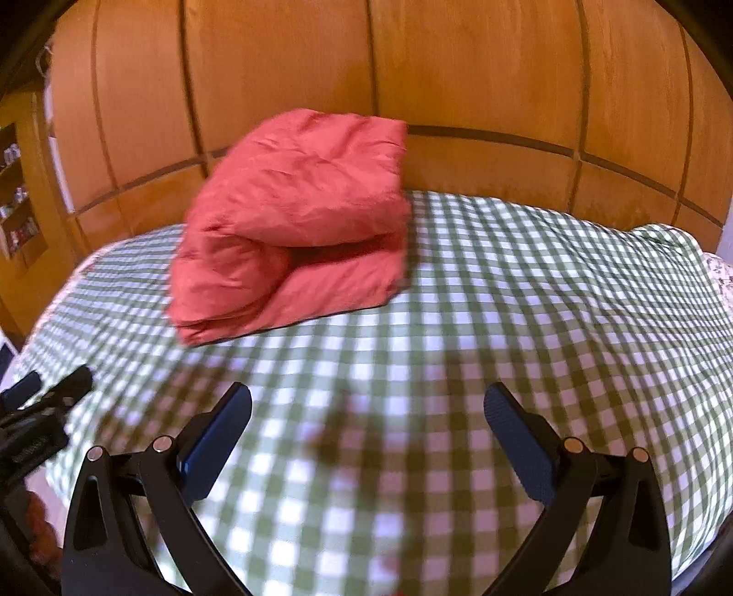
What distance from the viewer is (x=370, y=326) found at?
0.265 meters

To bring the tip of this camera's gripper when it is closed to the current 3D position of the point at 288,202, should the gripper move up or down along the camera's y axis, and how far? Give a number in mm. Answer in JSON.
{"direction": "up", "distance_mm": 120}

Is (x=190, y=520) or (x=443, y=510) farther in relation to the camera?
(x=443, y=510)

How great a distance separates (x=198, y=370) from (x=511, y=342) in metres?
0.301

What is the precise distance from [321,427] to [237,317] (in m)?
0.133

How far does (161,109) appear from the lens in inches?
14.54

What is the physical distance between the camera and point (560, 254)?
1.128ft

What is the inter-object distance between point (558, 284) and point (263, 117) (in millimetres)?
556

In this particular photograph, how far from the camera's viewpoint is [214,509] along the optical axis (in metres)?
0.136

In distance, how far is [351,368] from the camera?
230mm

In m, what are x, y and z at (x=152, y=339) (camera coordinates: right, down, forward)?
(-0.258, 0.039, 0.271)

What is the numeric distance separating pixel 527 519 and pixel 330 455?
14.4 cm

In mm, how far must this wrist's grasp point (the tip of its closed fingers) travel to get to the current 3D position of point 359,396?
87

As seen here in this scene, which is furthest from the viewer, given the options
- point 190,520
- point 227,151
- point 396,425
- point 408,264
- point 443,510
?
point 227,151

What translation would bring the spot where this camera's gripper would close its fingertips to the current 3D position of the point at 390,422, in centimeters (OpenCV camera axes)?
(1.8, 4.7, 6.2)

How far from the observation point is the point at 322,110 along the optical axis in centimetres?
40.7

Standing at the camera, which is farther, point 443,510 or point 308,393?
point 308,393

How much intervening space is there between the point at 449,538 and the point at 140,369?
33.0 centimetres

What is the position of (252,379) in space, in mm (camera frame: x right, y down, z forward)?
(-97, 63, 226)

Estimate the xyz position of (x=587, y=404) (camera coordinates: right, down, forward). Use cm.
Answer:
(19.3, 8.4, 17.5)

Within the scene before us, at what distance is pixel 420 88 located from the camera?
372 millimetres

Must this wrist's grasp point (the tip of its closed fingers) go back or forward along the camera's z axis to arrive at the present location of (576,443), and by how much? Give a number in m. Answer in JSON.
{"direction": "back", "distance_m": 0.073}

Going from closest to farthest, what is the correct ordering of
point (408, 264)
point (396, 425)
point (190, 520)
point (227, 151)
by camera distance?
point (190, 520)
point (396, 425)
point (408, 264)
point (227, 151)

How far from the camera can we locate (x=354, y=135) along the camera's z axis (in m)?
0.283

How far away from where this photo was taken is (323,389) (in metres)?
0.216

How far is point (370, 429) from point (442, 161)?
1.593 feet

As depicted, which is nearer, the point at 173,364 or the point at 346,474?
the point at 346,474
